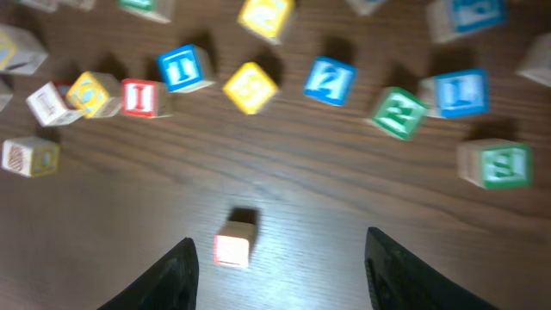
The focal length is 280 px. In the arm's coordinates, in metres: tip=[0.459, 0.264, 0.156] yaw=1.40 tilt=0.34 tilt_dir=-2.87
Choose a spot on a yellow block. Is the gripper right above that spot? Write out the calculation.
Yellow block: at (264, 14)
Where the gripper would land: (300, 171)
Offset right in the picture ≈ -0.027 m
Offset up in the picture ≈ 0.124 m
Picture right, in the arm's axes = (cos(yaw), sin(yaw)) = (cos(1.40), sin(1.40)) = (0.170, 0.985)
Picture up, in the arm's axes = (-sin(yaw), cos(yaw)) = (-0.985, 0.170)
Move = offset right · picture right + offset up · picture up = -0.027 · (0.170, 0.985) + 0.124 · (-0.985, 0.170) = (-0.127, -0.006) m
New position = tip + move = (0.459, 0.264) + (-0.127, -0.006) = (0.332, 0.258) m
Distance to move = √((-0.127)² + (-0.006)²) = 0.127 m
Lined up (within 0.02 m)? 0.127 ≥ 0.02, so no
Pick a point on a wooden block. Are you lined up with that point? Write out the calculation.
Wooden block: at (95, 91)
Where the gripper would land: (300, 171)
Offset right in the picture ≈ -0.173 m
Offset up in the picture ≈ 0.070 m
Picture right, in the arm's axes = (cos(yaw), sin(yaw)) = (cos(1.40), sin(1.40)) = (0.170, 0.985)
Picture up, in the arm's axes = (-sin(yaw), cos(yaw)) = (-0.985, 0.170)
Move = offset right · picture right + offset up · picture up = -0.173 · (0.170, 0.985) + 0.070 · (-0.985, 0.170) = (-0.098, -0.159) m
New position = tip + move = (0.459, 0.264) + (-0.098, -0.159) = (0.361, 0.105) m
Distance to move = √((-0.098)² + (-0.159)²) = 0.187 m
Lined up (within 0.02 m)? 0.187 ≥ 0.02, so no
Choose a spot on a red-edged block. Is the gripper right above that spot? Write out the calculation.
Red-edged block: at (146, 96)
Where the gripper would land: (300, 171)
Offset right in the picture ≈ -0.126 m
Offset up in the picture ≈ 0.066 m
Picture right, in the arm's axes = (cos(yaw), sin(yaw)) = (cos(1.40), sin(1.40)) = (0.170, 0.985)
Picture up, in the arm's axes = (-sin(yaw), cos(yaw)) = (-0.985, 0.170)
Move = offset right · picture right + offset up · picture up = -0.126 · (0.170, 0.985) + 0.066 · (-0.985, 0.170) = (-0.086, -0.113) m
New position = tip + move = (0.459, 0.264) + (-0.086, -0.113) = (0.373, 0.151) m
Distance to move = √((-0.086)² + (-0.113)²) = 0.142 m
Lined up (within 0.02 m)? 0.142 ≥ 0.02, so no
